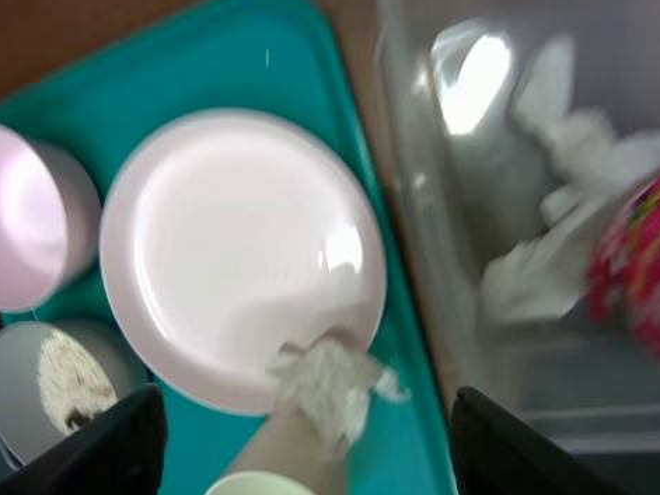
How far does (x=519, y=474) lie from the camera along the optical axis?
0.220ft

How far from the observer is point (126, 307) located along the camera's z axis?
0.30m

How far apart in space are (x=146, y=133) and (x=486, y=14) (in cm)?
21.1

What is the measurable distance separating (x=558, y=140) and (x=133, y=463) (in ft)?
0.72

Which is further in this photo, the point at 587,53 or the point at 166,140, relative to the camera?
the point at 166,140

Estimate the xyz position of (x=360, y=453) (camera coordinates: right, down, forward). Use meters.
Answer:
(0.020, 0.134, 0.298)

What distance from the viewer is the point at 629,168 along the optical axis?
200mm

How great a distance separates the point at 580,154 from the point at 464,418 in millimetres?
170

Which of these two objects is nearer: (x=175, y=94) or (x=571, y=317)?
(x=571, y=317)

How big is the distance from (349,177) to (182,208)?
0.12m

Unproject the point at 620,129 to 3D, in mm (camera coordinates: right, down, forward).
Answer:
(140, -57, 225)

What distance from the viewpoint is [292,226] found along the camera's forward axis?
0.28 meters

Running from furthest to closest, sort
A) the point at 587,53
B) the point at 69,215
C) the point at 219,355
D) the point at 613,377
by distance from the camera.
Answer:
the point at 219,355, the point at 69,215, the point at 613,377, the point at 587,53

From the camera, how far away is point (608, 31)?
22.0 cm

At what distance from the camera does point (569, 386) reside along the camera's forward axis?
0.26 meters

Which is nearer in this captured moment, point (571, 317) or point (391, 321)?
point (571, 317)

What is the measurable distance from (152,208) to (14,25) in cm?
16.5

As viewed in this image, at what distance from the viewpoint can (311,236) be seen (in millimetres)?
273

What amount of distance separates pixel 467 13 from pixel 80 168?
0.25m

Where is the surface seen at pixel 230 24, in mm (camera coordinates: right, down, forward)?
(-59, -131, 262)

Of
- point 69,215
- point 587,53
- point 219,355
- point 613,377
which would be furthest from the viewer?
point 219,355

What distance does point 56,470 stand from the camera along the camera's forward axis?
2.30 inches

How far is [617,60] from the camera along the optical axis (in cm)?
22.1
